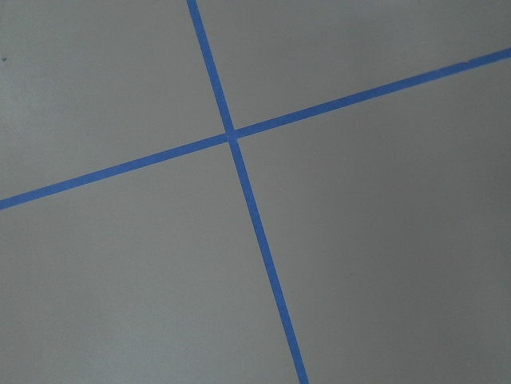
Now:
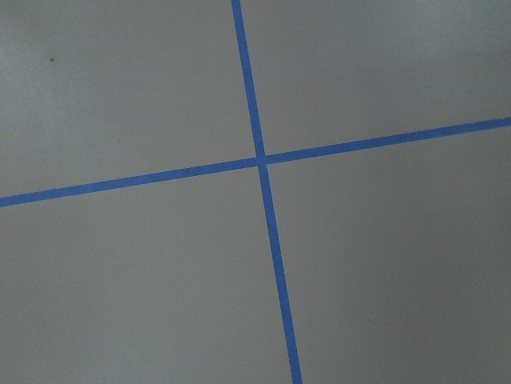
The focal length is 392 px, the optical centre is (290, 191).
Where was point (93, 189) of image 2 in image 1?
[71, 185]
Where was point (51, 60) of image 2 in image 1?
[4, 60]
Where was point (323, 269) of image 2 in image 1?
[305, 233]
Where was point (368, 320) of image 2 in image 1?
[353, 275]
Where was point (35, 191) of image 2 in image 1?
[14, 195]
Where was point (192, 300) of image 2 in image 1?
[183, 278]
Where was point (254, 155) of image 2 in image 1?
[223, 131]
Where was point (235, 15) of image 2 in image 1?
out of view
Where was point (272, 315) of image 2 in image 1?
[261, 282]
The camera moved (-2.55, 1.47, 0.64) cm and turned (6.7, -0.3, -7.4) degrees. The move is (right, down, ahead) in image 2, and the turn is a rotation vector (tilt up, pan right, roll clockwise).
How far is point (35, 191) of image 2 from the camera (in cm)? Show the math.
Same point in image 1: (14, 195)
Lens distortion: small
Corrected for the turn = (14, 195) rotated by (-6.7, 0.3, 7.4) degrees = (15, 205)
Shift in x = 15 - 35 = -20 px
Pixels from centre = 15 - 290 = -275 px
Depth = (focal length * move right - pixels from centre * move ahead) / shift = (392 * (-2.55) - (-275) * 0.64) / (-20) = (-999.6 - (-176)) / (-20) = -823.6 / (-20) = 41.2 cm
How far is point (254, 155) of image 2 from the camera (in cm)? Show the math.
Same point in image 1: (223, 131)
Lens distortion: small
Corrected for the turn = (223, 131) rotated by (-6.7, 0.3, 7.4) degrees = (231, 169)
Shift in x = 231 - 254 = -23 px
Pixels from centre = 231 - 290 = -59 px
Depth = (focal length * move right - pixels from centre * move ahead) / shift = (392 * (-2.55) - (-59) * 0.64) / (-23) = (-999.6 - (-37.76)) / (-23) = -961.84 / (-23) = 41.8 cm
